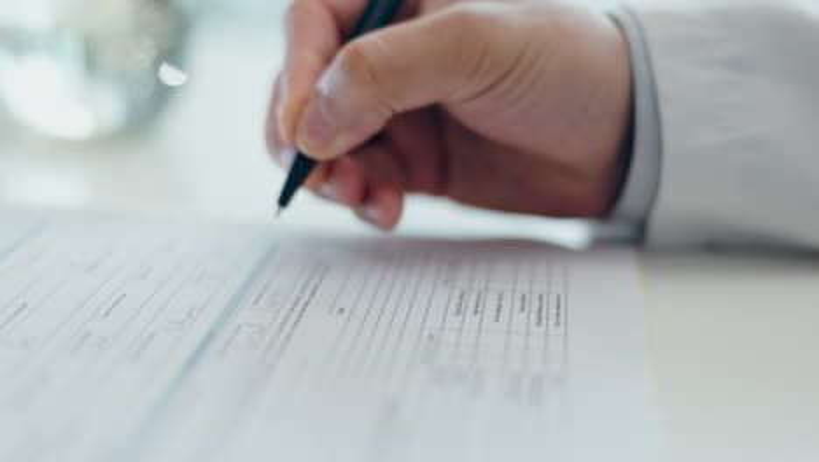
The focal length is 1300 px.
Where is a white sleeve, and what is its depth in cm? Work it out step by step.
Pixel: (643, 132)
Opposite edges: (627, 9), (641, 233)
Size in pixels = √((641 - 627)² + (233 - 9)²) = 224 px
Actual size ≈ 7.5 cm
Depth = focal length × actual size / size in pixels = 1300 × 7.5 / 224 = 43.5 cm
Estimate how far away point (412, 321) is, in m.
0.360
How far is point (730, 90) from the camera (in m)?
0.428
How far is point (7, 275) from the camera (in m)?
0.387
